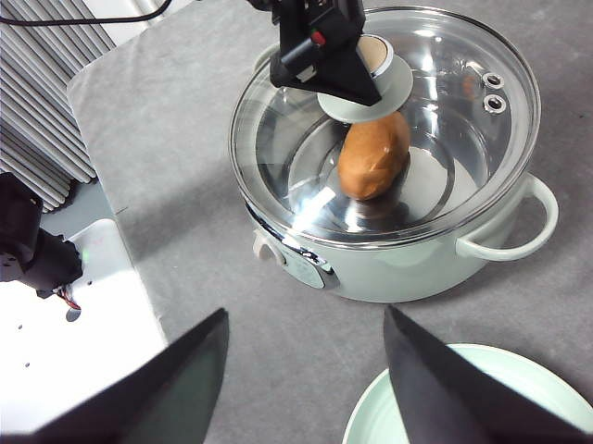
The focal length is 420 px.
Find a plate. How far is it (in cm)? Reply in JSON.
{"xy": [375, 421], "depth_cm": 34.5}
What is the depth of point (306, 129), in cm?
44.3
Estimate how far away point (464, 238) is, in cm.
28.6
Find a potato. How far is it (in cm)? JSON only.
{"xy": [373, 154], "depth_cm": 35.9}
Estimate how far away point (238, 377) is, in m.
0.400
